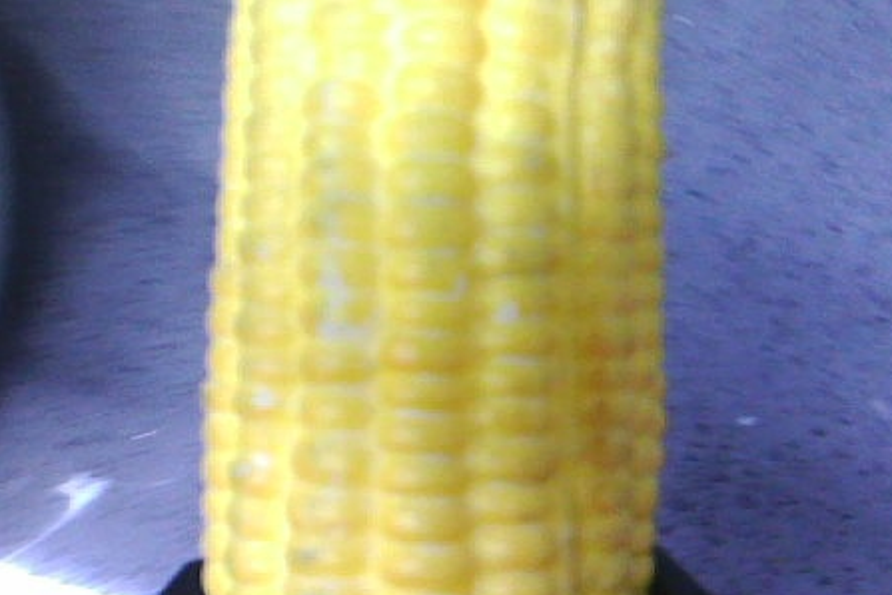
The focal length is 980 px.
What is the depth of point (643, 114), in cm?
8.6
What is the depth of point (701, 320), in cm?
28.9
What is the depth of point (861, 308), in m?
0.288
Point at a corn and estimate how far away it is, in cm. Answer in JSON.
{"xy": [440, 364], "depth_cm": 7.7}
